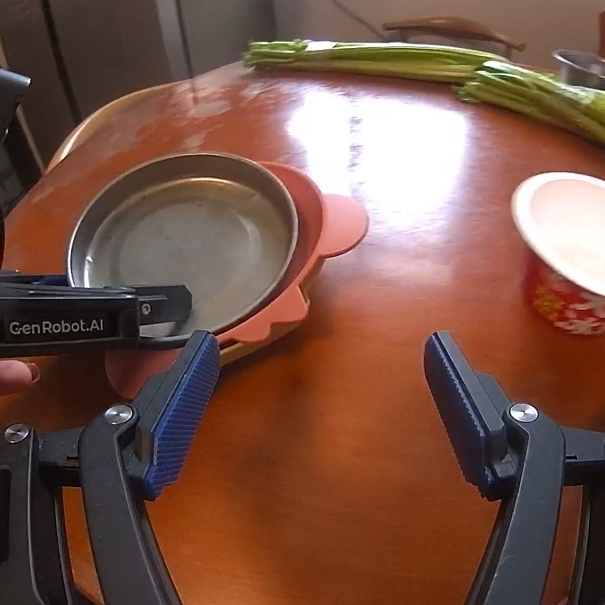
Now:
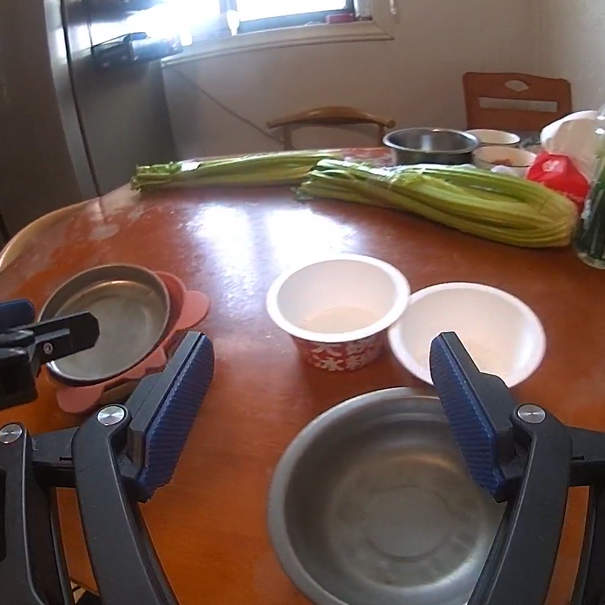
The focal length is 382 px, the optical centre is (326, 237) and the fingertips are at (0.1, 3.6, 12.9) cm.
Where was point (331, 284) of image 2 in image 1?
[565, 213]
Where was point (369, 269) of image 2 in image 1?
out of view
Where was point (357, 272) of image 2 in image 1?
[602, 205]
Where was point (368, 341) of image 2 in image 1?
out of view
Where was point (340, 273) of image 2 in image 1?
[582, 203]
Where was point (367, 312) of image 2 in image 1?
[602, 261]
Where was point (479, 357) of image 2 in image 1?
out of view
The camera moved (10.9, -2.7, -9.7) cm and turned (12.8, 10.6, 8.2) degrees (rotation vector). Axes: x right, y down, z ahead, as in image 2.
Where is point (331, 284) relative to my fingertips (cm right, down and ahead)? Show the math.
In image 1: (565, 213)
Lens distortion: too large to triangulate
Estimated depth ~ 33.6 cm
Right of the camera = (x - centre x) * depth / focal length = (331 - 326) * 33.6 / 382 = 0.4 cm
Down from the camera = (y - centre y) * depth / focal length = (284 - 237) * 33.6 / 382 = 4.1 cm
From the fingertips = (right, down, depth) - fingertips = (0.4, 4.1, 33.6) - (0.1, 3.6, 12.9) = (0.3, 0.5, 20.7) cm
Is that point where the fingertips would close? no
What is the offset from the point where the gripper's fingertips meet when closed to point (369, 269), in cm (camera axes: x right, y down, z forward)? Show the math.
In image 1: out of view, so can't triangulate
Estimated depth ~ 32.3 cm
Right of the camera = (x - centre x) * depth / focal length = (369 - 326) * 32.3 / 382 = 3.6 cm
Down from the camera = (y - centre y) * depth / focal length = (269 - 237) * 32.3 / 382 = 2.7 cm
From the fingertips = (right, down, depth) - fingertips = (3.6, 2.7, 32.3) - (0.1, 3.6, 12.9) = (3.5, -0.9, 19.4) cm
Is that point where the fingertips would close? no
